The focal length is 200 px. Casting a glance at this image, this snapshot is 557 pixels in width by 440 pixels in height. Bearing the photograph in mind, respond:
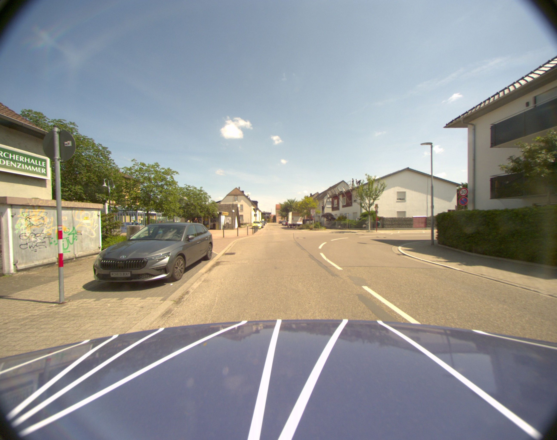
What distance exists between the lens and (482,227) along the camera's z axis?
7994 millimetres

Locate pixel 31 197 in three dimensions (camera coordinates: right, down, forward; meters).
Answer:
(-9.71, -0.98, 7.66)

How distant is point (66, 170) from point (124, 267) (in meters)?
18.3

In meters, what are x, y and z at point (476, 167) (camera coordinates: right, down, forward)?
(12.99, -3.60, 12.88)

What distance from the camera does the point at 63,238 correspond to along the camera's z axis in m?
6.69

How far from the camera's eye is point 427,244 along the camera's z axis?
42.8 feet

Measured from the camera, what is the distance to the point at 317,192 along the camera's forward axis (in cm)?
7845

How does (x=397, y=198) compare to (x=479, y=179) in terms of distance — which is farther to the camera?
(x=397, y=198)

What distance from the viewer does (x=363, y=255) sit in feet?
30.3

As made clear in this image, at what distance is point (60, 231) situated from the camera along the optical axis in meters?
6.60

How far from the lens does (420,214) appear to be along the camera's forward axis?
28.6 m

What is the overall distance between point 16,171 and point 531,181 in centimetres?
1838

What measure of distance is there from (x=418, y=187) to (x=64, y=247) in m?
35.7

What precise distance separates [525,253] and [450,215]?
12.4 feet

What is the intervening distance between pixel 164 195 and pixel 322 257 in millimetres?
13606

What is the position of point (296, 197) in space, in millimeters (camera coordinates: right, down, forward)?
(5571, -8260, 64468)

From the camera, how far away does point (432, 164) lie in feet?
39.3

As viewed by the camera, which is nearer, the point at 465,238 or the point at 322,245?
the point at 465,238

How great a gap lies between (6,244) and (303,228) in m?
27.7

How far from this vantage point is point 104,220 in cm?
882

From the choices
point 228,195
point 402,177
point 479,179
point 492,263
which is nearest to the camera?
point 492,263

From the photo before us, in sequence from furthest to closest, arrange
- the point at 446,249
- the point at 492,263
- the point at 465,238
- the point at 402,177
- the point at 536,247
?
the point at 402,177, the point at 446,249, the point at 465,238, the point at 492,263, the point at 536,247

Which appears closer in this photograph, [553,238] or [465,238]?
[553,238]
